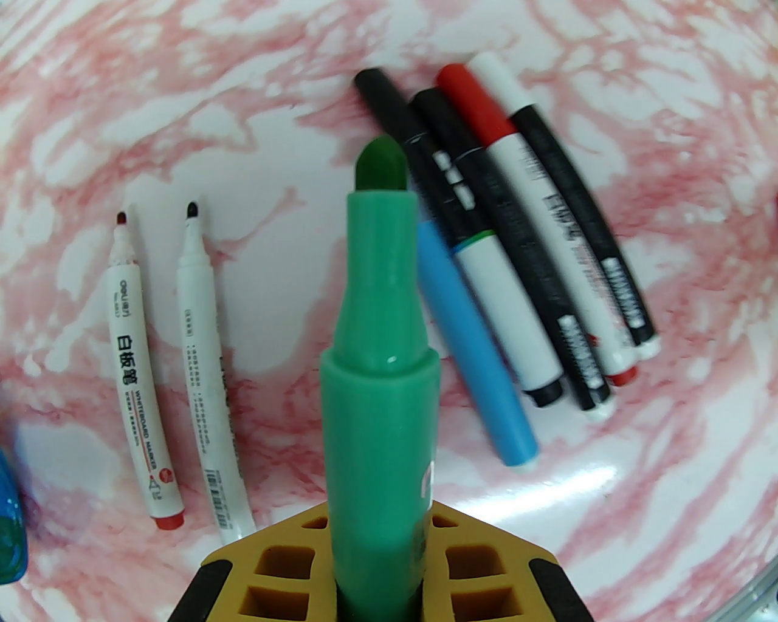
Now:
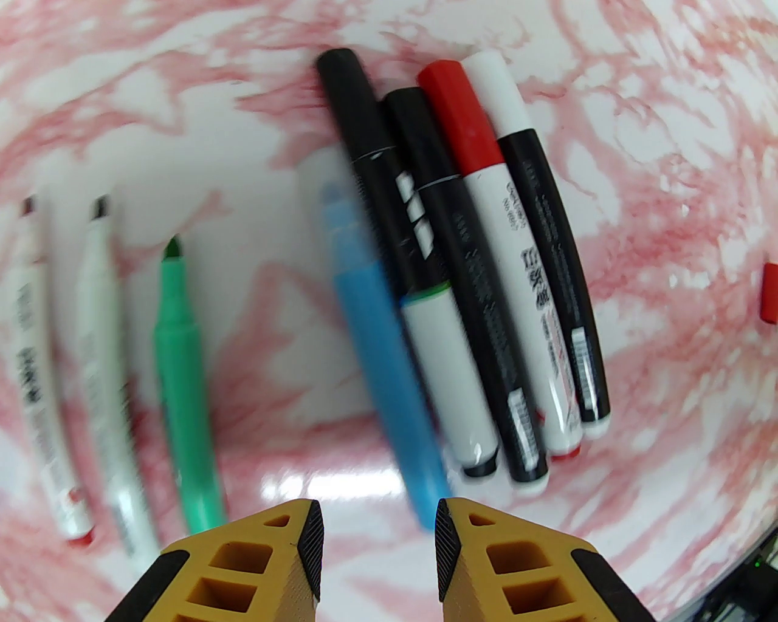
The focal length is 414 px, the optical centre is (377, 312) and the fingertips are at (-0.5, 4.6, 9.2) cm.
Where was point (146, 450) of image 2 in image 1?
[241, 419]
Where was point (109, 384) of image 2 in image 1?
[207, 354]
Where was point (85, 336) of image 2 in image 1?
[184, 312]
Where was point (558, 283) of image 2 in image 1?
[584, 220]
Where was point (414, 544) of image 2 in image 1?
[504, 488]
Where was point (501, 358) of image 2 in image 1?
[546, 284]
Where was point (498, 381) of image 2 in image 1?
[549, 307]
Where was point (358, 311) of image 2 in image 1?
[421, 261]
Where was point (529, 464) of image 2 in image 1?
[591, 382]
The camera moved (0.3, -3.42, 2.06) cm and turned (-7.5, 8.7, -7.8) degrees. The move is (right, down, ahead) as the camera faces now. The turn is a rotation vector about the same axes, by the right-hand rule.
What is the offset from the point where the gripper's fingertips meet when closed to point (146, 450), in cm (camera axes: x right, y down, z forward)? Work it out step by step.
In image 1: (241, 419)
Lens distortion: too large to triangulate
Depth by eye ≈ 11.9 cm
Right of the camera ≈ -8.0 cm
Down from the camera ≈ 4.8 cm
From the fingertips = (right, down, depth) − fingertips = (-8.0, 4.8, 11.9) − (-0.5, 4.6, 9.2) = (-7.5, 0.2, 2.7) cm
Between the fingers? no
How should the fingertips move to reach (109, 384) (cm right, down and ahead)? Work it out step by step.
In image 1: (207, 354)
Lens distortion: too large to triangulate
Depth by eye ≈ 10.4 cm
Right of the camera ≈ -8.2 cm
Down from the camera ≈ 2.2 cm
From the fingertips = (right, down, depth) − fingertips = (-8.2, 2.2, 10.4) − (-0.5, 4.6, 9.2) = (-7.7, -2.4, 1.2) cm
Between the fingers? no
